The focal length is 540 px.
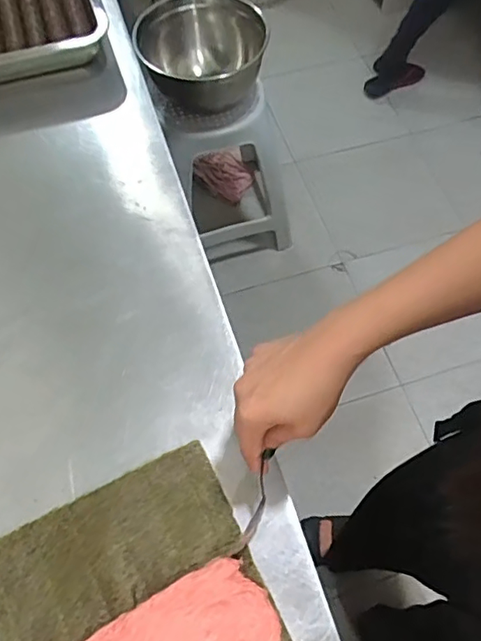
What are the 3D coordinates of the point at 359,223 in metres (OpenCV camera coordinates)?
(0.371, -0.301, 1.660)

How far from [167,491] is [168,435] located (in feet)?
0.175

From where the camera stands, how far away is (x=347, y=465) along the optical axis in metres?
1.246

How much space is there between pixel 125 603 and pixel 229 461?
5.36 inches

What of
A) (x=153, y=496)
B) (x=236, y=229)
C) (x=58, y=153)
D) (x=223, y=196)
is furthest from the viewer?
(x=223, y=196)

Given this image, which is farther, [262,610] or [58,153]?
[58,153]

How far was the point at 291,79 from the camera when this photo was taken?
1.686 meters

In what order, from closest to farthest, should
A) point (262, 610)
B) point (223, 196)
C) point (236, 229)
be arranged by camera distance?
point (262, 610) < point (236, 229) < point (223, 196)

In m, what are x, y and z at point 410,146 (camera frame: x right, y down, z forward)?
(0.561, -0.572, 1.763)

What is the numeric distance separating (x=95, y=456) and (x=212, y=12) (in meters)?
0.997

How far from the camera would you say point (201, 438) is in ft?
1.599

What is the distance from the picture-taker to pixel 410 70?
5.901 ft

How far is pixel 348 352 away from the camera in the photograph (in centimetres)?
36.1

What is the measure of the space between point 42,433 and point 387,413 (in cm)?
94.4

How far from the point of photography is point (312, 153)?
171.5cm

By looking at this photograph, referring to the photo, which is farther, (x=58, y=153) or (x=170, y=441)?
(x=58, y=153)

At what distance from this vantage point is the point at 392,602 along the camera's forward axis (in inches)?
42.66

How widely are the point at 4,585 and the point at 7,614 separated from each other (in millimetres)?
21

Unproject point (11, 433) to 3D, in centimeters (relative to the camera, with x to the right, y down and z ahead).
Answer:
(-20.9, 10.4, 50.4)

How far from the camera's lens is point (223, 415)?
49.4cm

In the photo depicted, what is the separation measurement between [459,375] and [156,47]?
100.6 cm

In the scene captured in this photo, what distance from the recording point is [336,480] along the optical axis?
123.0 cm

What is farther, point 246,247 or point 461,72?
point 461,72
